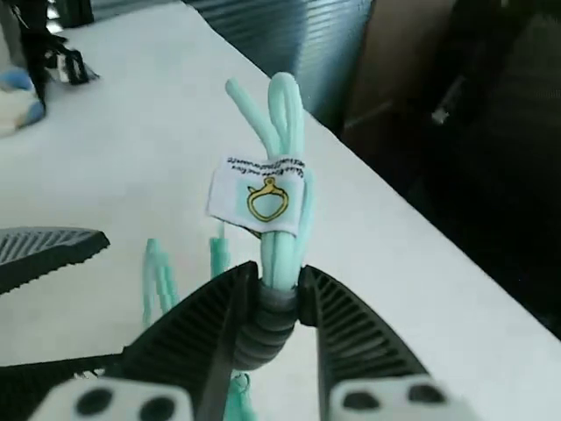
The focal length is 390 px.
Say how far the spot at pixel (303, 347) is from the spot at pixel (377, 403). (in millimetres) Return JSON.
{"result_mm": 337}
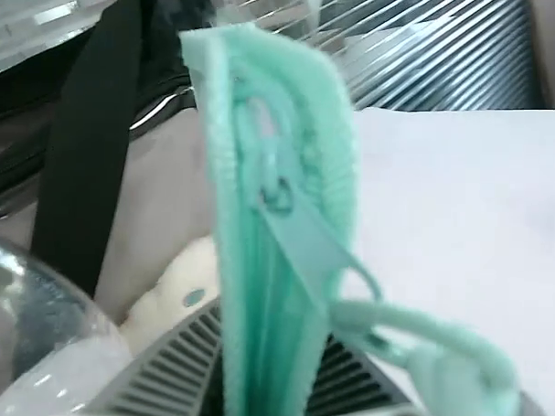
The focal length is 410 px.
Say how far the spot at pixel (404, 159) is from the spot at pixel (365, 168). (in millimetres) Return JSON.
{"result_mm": 38}
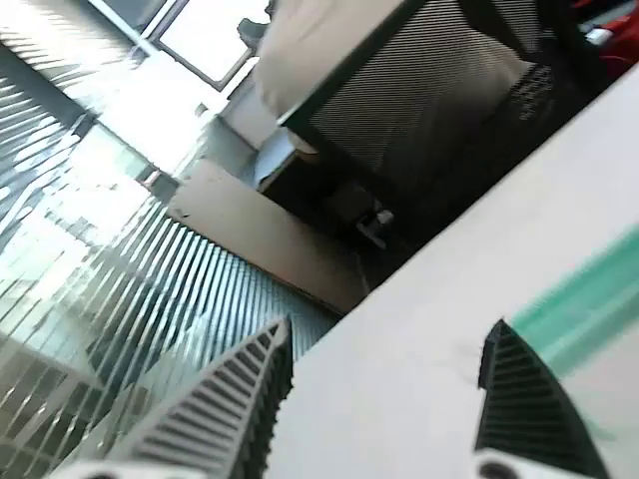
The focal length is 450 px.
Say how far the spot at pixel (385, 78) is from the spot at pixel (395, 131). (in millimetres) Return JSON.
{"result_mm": 99}
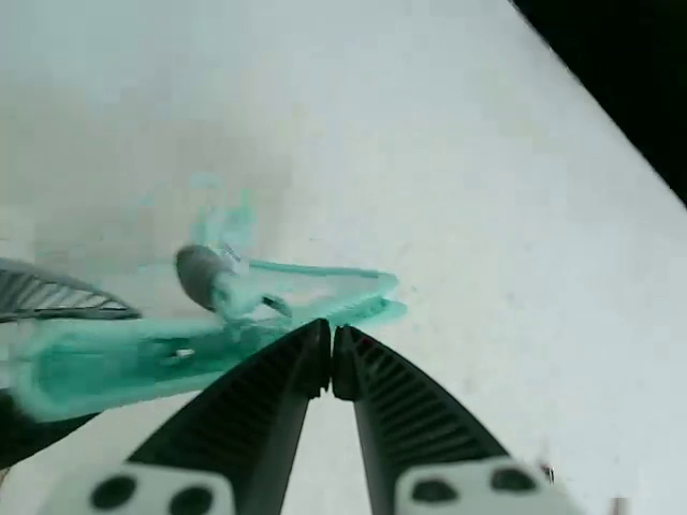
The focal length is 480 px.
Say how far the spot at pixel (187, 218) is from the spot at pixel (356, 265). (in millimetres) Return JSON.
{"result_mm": 119}
